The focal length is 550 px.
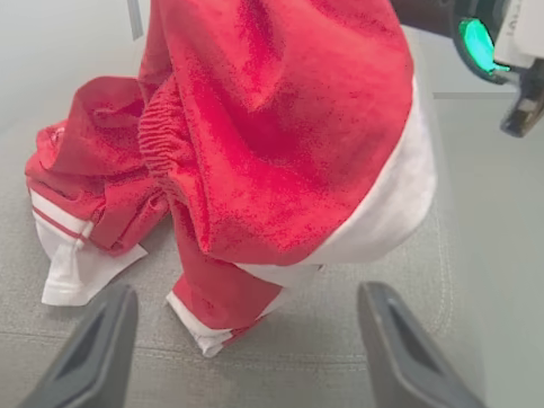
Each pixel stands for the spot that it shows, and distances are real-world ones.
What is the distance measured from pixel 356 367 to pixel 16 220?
304mm

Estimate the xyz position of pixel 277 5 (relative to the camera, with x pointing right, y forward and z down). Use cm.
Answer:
(0.2, 19.0, -6.7)

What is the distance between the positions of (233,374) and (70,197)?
0.157m

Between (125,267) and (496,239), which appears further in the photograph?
(496,239)

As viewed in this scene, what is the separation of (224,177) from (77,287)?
222 millimetres

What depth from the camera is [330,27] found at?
0.189 metres

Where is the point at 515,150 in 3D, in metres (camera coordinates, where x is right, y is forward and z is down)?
(0.547, 1.271, -0.119)

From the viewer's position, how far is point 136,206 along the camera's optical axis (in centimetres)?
37.8

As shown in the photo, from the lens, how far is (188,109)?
0.662ft

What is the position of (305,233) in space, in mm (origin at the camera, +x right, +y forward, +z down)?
(11, 191, 11)

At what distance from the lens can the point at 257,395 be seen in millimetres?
352

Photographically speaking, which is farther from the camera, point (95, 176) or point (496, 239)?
point (496, 239)

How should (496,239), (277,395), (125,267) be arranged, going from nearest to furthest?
1. (277,395)
2. (125,267)
3. (496,239)

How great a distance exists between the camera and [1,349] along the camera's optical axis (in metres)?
0.382

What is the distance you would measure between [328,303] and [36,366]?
0.206 meters

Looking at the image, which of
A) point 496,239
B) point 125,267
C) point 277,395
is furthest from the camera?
point 496,239

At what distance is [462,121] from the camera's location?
4.670ft

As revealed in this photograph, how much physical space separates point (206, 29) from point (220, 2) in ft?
0.042

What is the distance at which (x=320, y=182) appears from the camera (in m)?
0.196

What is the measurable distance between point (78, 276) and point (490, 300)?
678mm

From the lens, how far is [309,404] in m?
0.349

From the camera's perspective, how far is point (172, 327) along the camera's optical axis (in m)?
0.364
